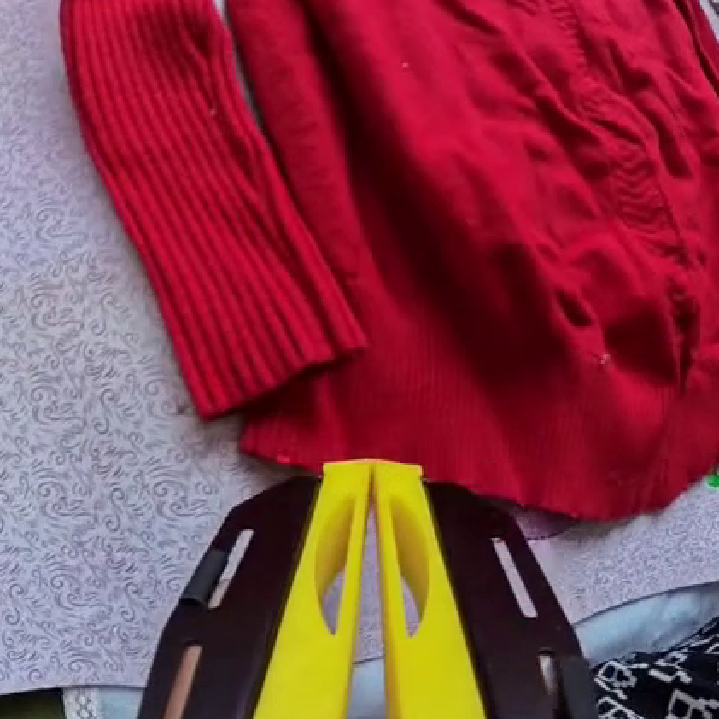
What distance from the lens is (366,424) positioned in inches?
7.95

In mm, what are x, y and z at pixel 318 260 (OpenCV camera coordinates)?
(-16, -39, 189)

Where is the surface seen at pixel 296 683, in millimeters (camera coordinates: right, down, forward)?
(-10, 49, 62)

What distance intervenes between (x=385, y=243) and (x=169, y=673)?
7.40 inches

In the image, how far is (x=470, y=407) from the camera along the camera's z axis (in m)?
0.220

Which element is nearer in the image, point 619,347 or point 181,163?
point 181,163

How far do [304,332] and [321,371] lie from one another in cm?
2.0

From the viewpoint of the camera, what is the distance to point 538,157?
276 mm

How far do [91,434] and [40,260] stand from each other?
3.13 inches

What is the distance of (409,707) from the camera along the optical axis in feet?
0.192

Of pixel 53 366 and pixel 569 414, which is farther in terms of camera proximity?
pixel 569 414

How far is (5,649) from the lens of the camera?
0.452 ft

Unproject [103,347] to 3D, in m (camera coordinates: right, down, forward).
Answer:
(-0.105, -0.009, 0.183)

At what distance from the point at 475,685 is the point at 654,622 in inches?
12.16

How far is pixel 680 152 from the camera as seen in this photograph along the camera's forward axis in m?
0.328

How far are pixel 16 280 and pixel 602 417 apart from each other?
291 millimetres

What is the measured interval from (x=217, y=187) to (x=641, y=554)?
0.320m

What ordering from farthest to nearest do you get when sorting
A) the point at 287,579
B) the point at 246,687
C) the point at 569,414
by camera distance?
the point at 569,414 → the point at 287,579 → the point at 246,687

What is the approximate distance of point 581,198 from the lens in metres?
0.283

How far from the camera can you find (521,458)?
22.7cm

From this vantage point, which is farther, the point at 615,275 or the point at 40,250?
the point at 615,275

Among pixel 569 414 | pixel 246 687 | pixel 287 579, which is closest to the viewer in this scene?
pixel 246 687

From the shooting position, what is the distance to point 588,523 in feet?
0.821
